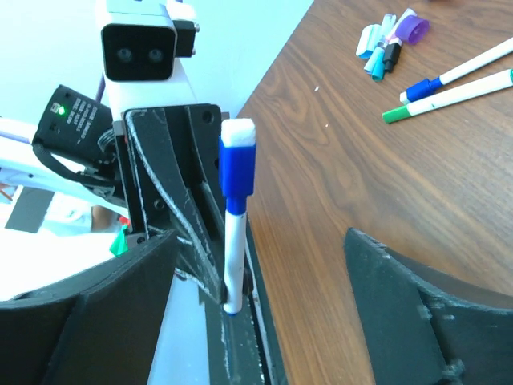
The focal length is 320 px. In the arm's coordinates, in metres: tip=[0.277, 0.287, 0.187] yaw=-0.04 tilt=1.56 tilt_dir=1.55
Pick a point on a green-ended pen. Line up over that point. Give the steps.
Green-ended pen: at (499, 80)
Where the gripper would land: (259, 235)
Offset right in the image ≈ 0.106 m
Offset up in the image ≈ 0.155 m
Image right, in the arm's axes = (cos(yaw), sin(yaw)) = (cos(-0.04), sin(-0.04)) = (0.999, -0.040)
Image up, in the arm's axes = (-sin(yaw), cos(yaw)) = (0.040, 0.999)
Move = offset right * image right + offset up * image up = 0.106 * (0.999, -0.040) + 0.155 * (0.040, 0.999) = (0.112, 0.151) m
Target = tip + move = (0.277, 0.287) + (0.112, 0.151) = (0.389, 0.438) m
Distance to move = sqrt(0.112^2 + 0.151^2) = 0.188 m
Lined up to begin with (within 0.02 m)? 0.188 >= 0.02, so no
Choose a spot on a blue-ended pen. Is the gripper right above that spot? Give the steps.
Blue-ended pen: at (237, 140)
Where the gripper would land: (259, 235)
Offset right in the image ≈ 0.037 m, after correcting for the viewing angle (in raw pixels, the point is left of the landing spot)
Offset up in the image ≈ 0.007 m
Image right, in the arm's axes = (cos(yaw), sin(yaw)) = (cos(-0.04), sin(-0.04)) = (0.999, -0.040)
Image up, in the arm's axes = (-sin(yaw), cos(yaw)) = (0.040, 0.999)
Move = offset right * image right + offset up * image up = 0.037 * (0.999, -0.040) + 0.007 * (0.040, 0.999) = (0.037, 0.006) m
Target = tip + move = (0.277, 0.287) + (0.037, 0.006) = (0.314, 0.293) m
Distance to move = sqrt(0.037^2 + 0.006^2) = 0.037 m
Lined up (within 0.02 m)? 0.037 >= 0.02, so no
